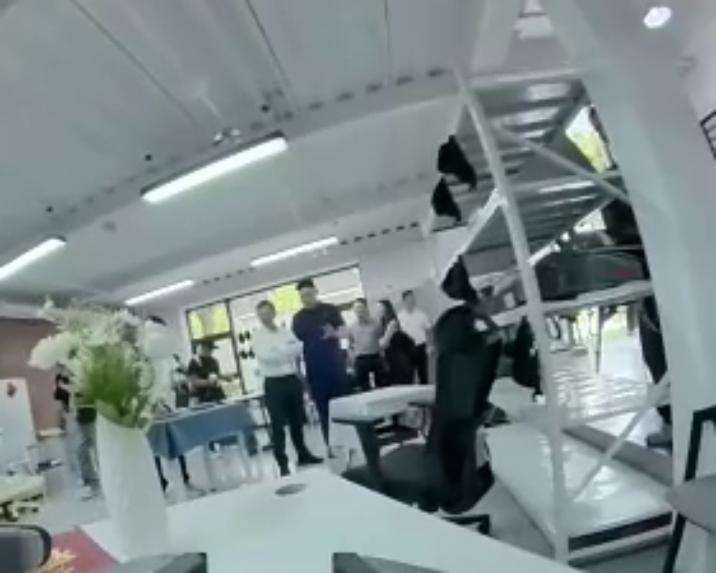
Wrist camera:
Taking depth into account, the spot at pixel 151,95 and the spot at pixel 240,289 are two hundred fifty-nine centimetres apart.
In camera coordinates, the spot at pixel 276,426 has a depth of three hundred twenty-seven centimetres.
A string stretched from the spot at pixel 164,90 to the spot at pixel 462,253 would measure two hundred nine centimetres.
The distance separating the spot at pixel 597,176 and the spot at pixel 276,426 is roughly two hundred ninety-nine centimetres.
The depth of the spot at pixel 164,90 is two hundred twenty-four centimetres.
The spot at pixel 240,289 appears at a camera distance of four hundred forty-five centimetres.
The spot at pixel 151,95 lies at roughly two hundred twenty-two centimetres from the camera.
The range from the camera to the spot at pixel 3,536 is eleven centimetres.
